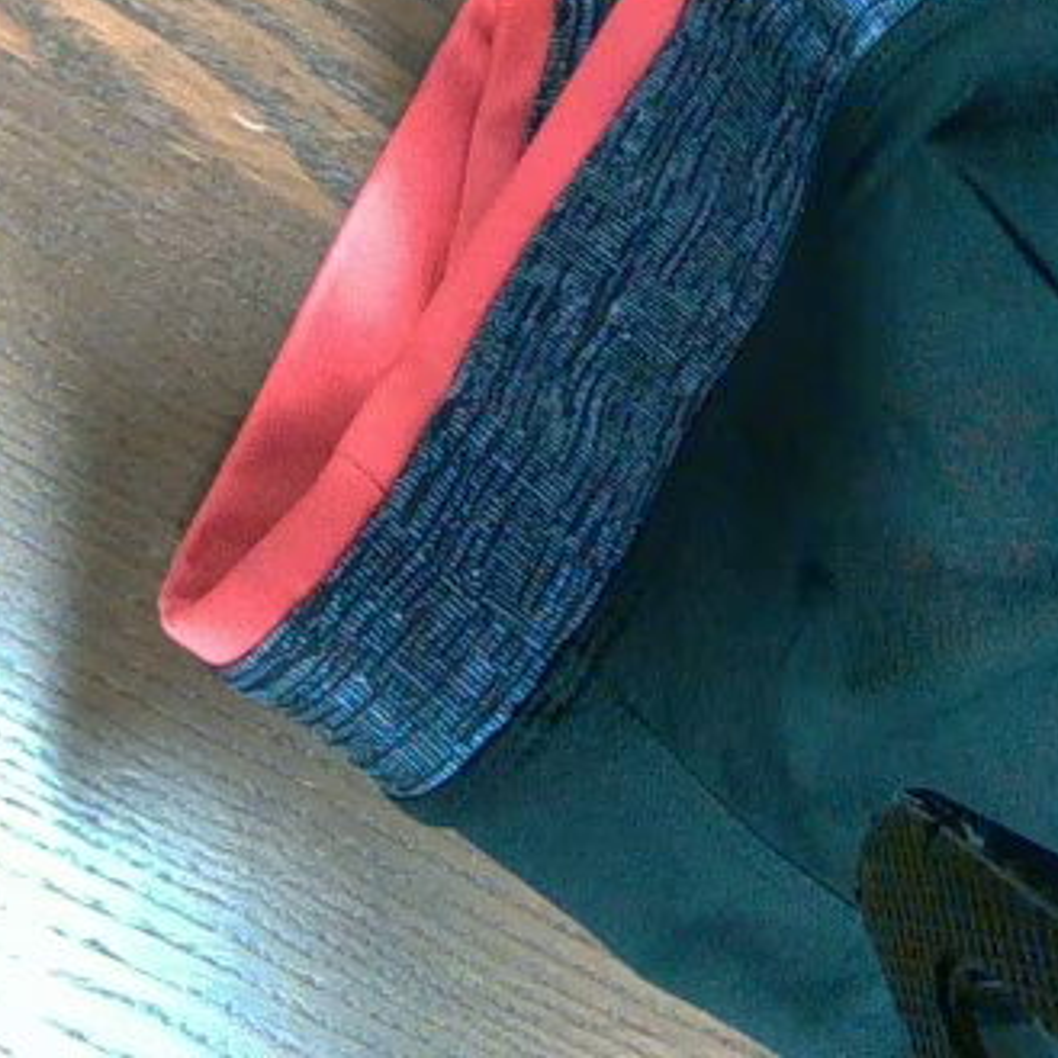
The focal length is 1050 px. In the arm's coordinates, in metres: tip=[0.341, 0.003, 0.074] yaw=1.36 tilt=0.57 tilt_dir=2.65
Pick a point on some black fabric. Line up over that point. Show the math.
Black fabric: pixel (1004, 580)
Spot straight below the gripper: (281, 721)
Offset right in the image ≈ 0.118 m
Offset up in the image ≈ 0.025 m
Image right, in the arm's axes = (cos(yaw), sin(yaw)) = (cos(1.36), sin(1.36)) = (0.209, 0.978)
Image up, in the arm's axes = (-sin(yaw), cos(yaw)) = (-0.978, 0.209)
Move = offset right × image right + offset up × image up = 0.118 × (0.209, 0.978) + 0.025 × (-0.978, 0.209) = (0.000, 0.121) m
Target = tip + move = (0.341, 0.003) + (0.000, 0.121) = (0.341, 0.124) m
Distance to move = √(0.000² + 0.121²) = 0.121 m
Lined up to begin with (within 0.02 m)? 0.121 ≥ 0.02, so no
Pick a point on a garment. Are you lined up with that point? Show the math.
Garment: pixel (805, 480)
Spot straight below the gripper: (281, 721)
Offset right in the image ≈ 0.083 m
Offset up in the image ≈ 0.041 m
Image right, in the arm's axes = (cos(yaw), sin(yaw)) = (cos(1.36), sin(1.36)) = (0.209, 0.978)
Image up, in the arm's axes = (-sin(yaw), cos(yaw)) = (-0.978, 0.209)
Move = offset right × image right + offset up × image up = 0.083 × (0.209, 0.978) + 0.041 × (-0.978, 0.209) = (-0.023, 0.090) m
Target = tip + move = (0.341, 0.003) + (-0.023, 0.090) = (0.318, 0.093) m
Distance to move = √((-0.023)² + 0.090²) = 0.093 m
Lined up (within 0.02 m)? 0.093 ≥ 0.02, so no
